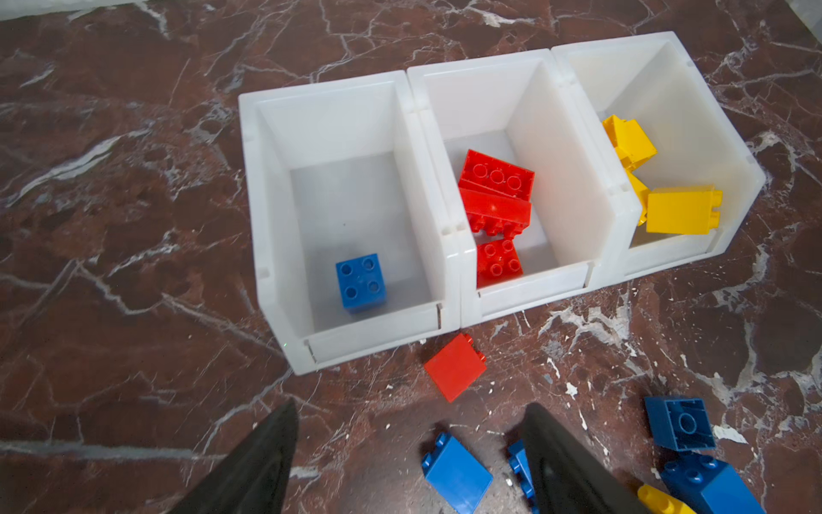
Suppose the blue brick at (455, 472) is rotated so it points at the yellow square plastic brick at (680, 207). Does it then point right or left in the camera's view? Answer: Right.
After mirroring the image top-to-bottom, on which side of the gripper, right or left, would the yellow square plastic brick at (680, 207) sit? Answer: Right.
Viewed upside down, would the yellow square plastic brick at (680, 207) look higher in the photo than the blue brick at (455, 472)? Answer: No.
